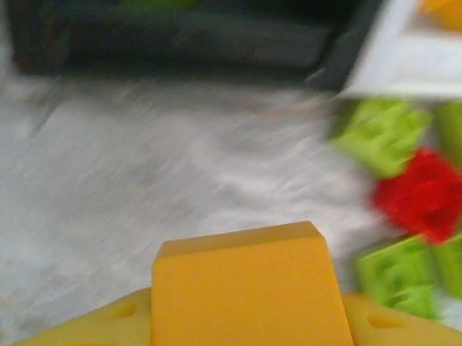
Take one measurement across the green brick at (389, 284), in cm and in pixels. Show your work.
True size ≈ 3.3 cm
Edges: (362, 290), (431, 277)
Size in pixels = √((431 - 362)² + (290 - 277)²) = 70 px
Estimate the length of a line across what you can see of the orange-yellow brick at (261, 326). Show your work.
True size ≈ 3.1 cm
Edges: (153, 326), (347, 326)
Size in pixels = 347 - 153 = 194 px
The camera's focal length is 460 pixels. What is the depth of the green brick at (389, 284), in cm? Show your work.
Distance from the camera = focal length × true size / size in pixels = 460 × 3.3 / 70 = 21.7 cm
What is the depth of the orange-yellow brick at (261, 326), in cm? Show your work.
Distance from the camera = focal length × true size / size in pixels = 460 × 3.1 / 194 = 7.4 cm
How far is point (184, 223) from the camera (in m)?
0.18
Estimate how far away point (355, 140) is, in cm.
19.5
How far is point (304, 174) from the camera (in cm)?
20.5
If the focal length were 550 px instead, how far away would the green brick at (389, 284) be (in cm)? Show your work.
Distance from the camera = focal length × true size / size in pixels = 550 × 3.3 / 70 = 25.9 cm
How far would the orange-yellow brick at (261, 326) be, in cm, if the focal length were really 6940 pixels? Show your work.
Distance from the camera = focal length × true size / size in pixels = 6940 × 3.1 / 194 = 110.9 cm
